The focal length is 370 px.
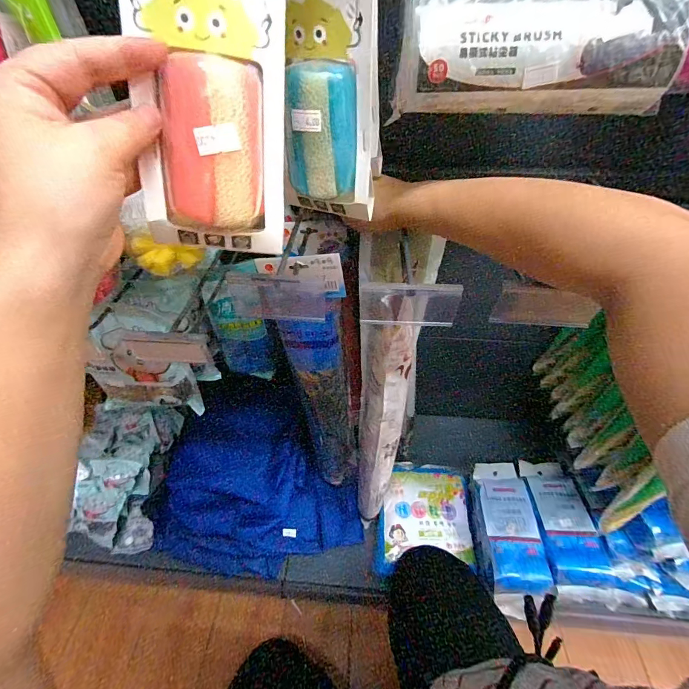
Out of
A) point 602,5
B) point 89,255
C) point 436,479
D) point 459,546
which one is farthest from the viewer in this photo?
point 436,479

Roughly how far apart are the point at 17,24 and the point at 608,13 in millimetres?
404

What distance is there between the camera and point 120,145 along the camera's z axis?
0.569 feet

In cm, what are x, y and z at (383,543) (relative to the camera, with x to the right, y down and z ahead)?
(7.3, 37.2, 69.4)

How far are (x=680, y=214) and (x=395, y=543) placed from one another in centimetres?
65.1

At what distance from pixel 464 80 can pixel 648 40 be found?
0.369 ft

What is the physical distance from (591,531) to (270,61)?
776mm

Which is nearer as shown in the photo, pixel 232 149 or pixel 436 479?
pixel 232 149

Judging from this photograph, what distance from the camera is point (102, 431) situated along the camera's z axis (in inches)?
33.19

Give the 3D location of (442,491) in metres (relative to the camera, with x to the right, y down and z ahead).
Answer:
(0.197, 0.295, 0.746)

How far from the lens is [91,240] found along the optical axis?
0.17 meters

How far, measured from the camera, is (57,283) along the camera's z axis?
167mm

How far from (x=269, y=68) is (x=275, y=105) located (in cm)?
1.7

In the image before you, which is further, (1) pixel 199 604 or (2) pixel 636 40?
(1) pixel 199 604

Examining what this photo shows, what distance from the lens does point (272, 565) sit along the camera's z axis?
2.301ft

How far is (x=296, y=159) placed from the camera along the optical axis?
270 millimetres

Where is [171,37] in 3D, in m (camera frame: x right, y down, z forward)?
(-0.088, -0.155, 0.188)

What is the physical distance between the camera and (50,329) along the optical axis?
17.4cm

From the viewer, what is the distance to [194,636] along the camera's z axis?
0.75 metres

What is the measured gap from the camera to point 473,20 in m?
0.24

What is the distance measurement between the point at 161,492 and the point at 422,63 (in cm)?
79.2

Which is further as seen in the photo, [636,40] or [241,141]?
[636,40]

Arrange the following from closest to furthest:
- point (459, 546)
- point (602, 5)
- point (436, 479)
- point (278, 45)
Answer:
1. point (278, 45)
2. point (602, 5)
3. point (459, 546)
4. point (436, 479)
